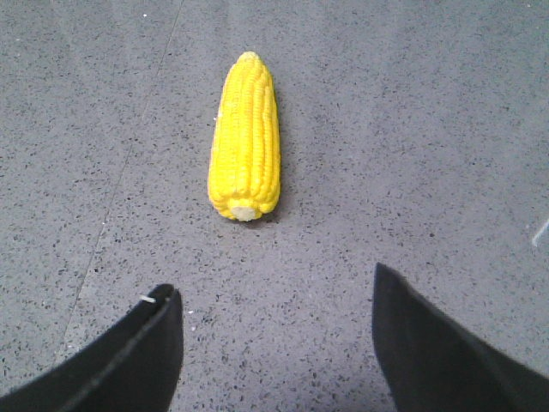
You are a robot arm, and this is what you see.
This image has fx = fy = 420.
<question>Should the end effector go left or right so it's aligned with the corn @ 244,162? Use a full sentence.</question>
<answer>The side of the gripper that the corn @ 244,162 is on is the left.</answer>
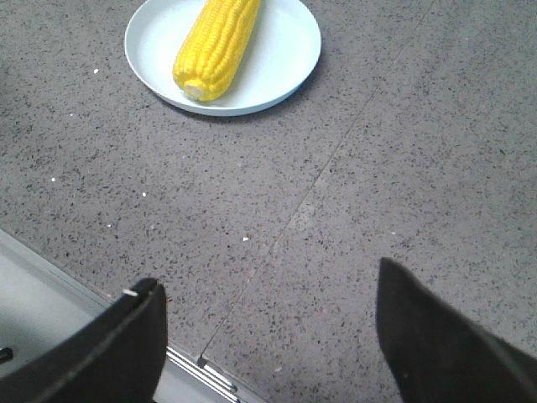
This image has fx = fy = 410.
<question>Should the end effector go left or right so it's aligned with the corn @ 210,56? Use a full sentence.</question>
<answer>The side of the gripper that the corn @ 210,56 is on is the left.</answer>
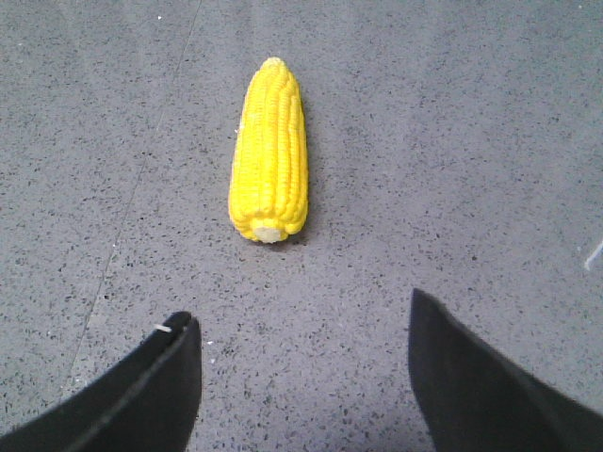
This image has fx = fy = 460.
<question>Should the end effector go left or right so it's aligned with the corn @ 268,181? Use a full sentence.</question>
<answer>The side of the gripper that the corn @ 268,181 is on is the left.</answer>
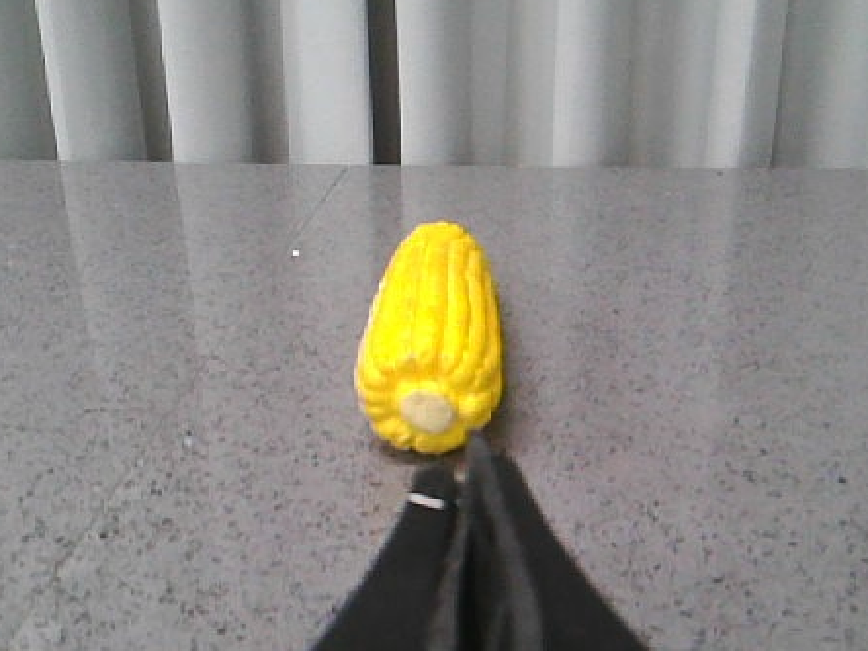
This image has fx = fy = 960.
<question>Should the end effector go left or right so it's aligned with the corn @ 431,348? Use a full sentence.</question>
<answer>The side of the gripper that the corn @ 431,348 is on is the left.</answer>
